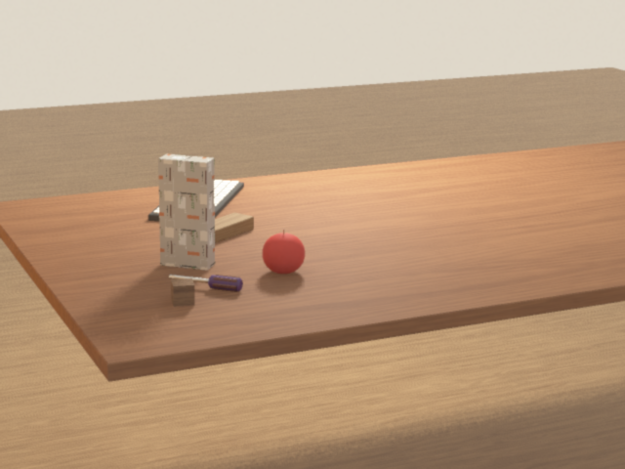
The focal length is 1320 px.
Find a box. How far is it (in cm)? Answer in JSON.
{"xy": [187, 211], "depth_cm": 239.2}
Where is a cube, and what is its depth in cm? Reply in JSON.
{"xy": [183, 292], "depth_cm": 222.5}
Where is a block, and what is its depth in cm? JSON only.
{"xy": [232, 226], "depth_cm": 260.8}
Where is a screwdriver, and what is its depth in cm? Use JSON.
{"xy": [217, 281], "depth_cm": 230.0}
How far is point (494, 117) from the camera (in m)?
6.860
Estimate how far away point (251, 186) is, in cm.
299.2
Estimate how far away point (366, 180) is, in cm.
305.6
